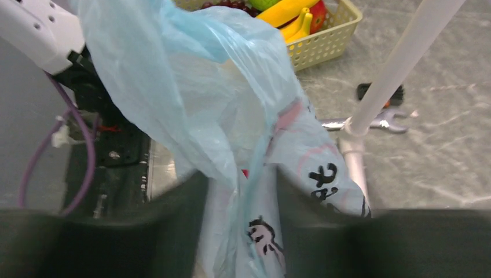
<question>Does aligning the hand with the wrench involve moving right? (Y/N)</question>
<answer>Y</answer>
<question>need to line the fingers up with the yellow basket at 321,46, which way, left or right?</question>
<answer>Right</answer>
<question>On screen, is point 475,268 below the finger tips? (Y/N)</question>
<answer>Y</answer>
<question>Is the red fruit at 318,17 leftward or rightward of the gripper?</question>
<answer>Right</answer>
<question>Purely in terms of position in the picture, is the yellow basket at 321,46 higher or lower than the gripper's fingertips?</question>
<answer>Higher</answer>
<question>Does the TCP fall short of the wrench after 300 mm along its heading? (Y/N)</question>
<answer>N</answer>
